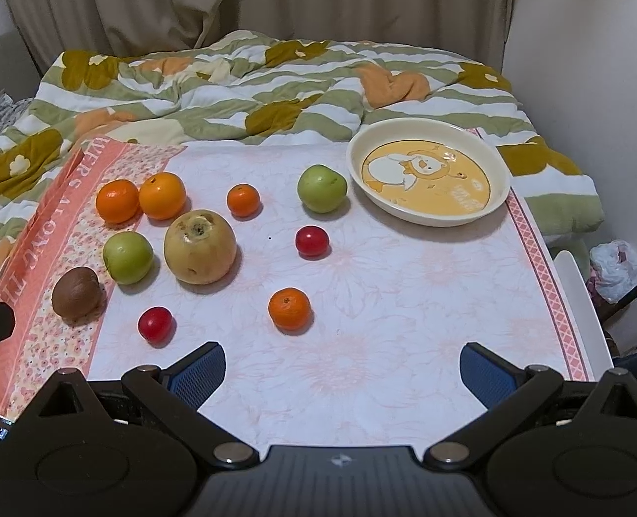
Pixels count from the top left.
> Say which is more distant from the camera: pixel (369, 249) or pixel (194, 196). Reply in plain English.
The farther one is pixel (194, 196).
> Pixel (367, 11) from pixel (569, 344), distance? Reply in plain English.
Somewhere around 145.0 centimetres.
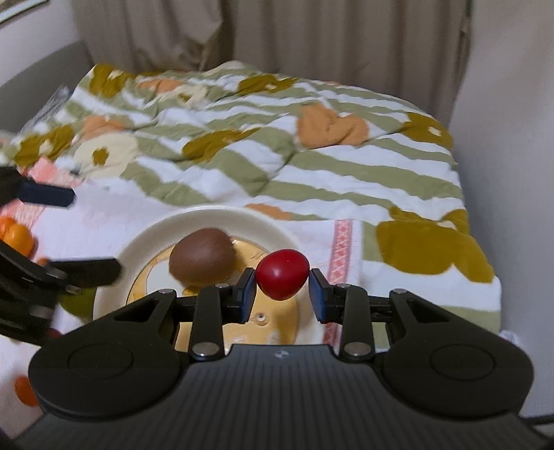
> Say which is more distant from the camera: pixel (173, 189) or pixel (324, 43). Reply in plain English.
The farther one is pixel (324, 43).
> Pixel (374, 18) from pixel (324, 43), distance? Reply in plain English.
Somewhere around 27.8 centimetres.
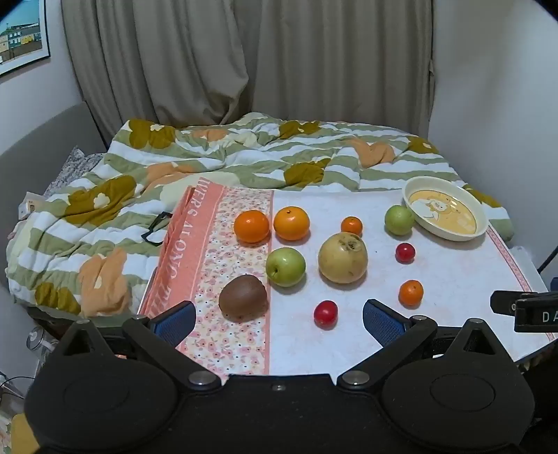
> Say which is more distant from the camera: pixel (163, 184) or pixel (221, 113). Reply in plain English.
The farther one is pixel (221, 113).
> Pixel (115, 228) from pixel (450, 78), distance? Reply in plain English.
Somewhere around 170.9 centimetres.
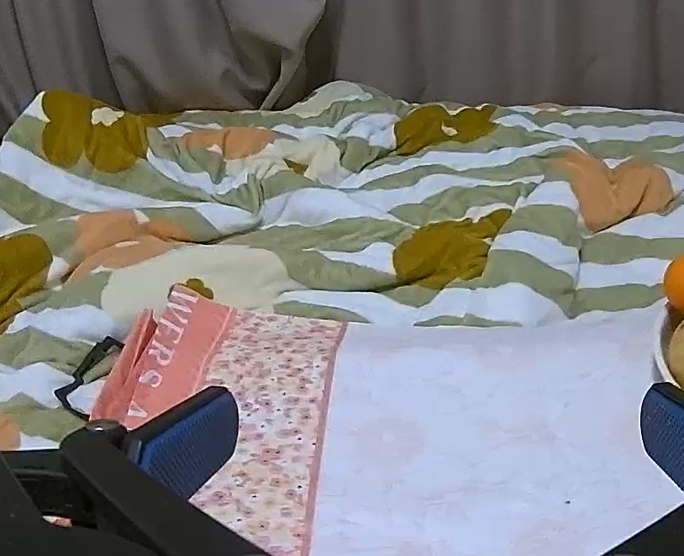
> Say which is more distant from the camera: pixel (505, 198) or pixel (327, 31). Reply in plain English.
The farther one is pixel (327, 31).
> Pixel (292, 236) from pixel (681, 74), distance? Reply in plain English.
Somewhere around 114.9 centimetres.
